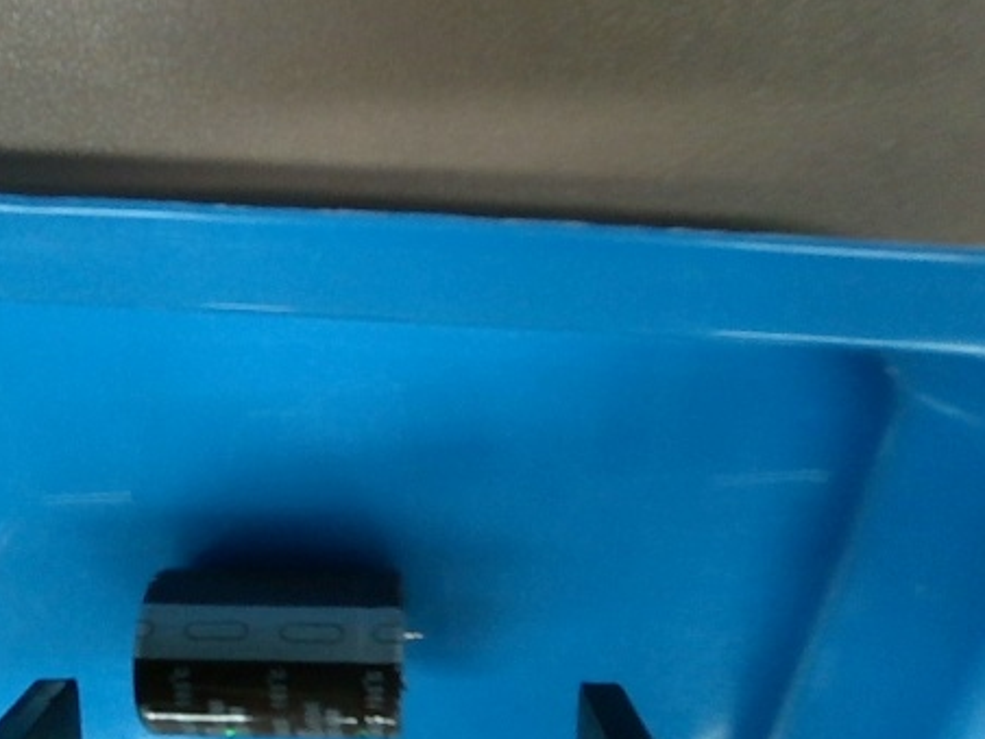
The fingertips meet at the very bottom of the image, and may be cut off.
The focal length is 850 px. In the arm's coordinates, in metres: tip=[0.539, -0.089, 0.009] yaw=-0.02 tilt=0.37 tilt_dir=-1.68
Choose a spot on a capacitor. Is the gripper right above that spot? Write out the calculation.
Capacitor: at (273, 659)
Spot straight below the gripper: (335, 667)
Gap right in the image ~ -0.008 m
Gap up in the image ~ 0.027 m
Image right, in the arm's axes = (cos(yaw), sin(yaw)) = (cos(-0.02), sin(-0.02)) = (1.000, -0.020)
Image up, in the arm's axes = (-sin(yaw), cos(yaw)) = (0.020, 1.000)
Move = gap right * image right + gap up * image up = -0.008 * (1.000, -0.020) + 0.027 * (0.020, 1.000) = (-0.007, 0.027) m
Target = tip + move = (0.539, -0.089) + (-0.007, 0.027) = (0.532, -0.062) m
Length of the move = sqrt((-0.007)**2 + 0.027**2) = 0.028 m
Lined up (within 0.02 m)? 0.028 >= 0.02, so no
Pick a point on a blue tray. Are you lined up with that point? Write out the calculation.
Blue tray: at (332, 269)
Spot straight below the gripper: (335, 667)
Gap right in the image ~ 0.007 m
Gap up in the image ~ 0.097 m
Image right, in the arm's axes = (cos(yaw), sin(yaw)) = (cos(-0.02), sin(-0.02)) = (1.000, -0.020)
Image up, in the arm's axes = (-sin(yaw), cos(yaw)) = (0.020, 1.000)
Move = gap right * image right + gap up * image up = 0.007 * (1.000, -0.020) + 0.097 * (0.020, 1.000) = (0.009, 0.097) m
Target = tip + move = (0.539, -0.089) + (0.009, 0.097) = (0.548, 0.008) m
Length of the move = sqrt(0.009**2 + 0.097**2) = 0.097 m
Lined up (within 0.02 m)? 0.097 >= 0.02, so no
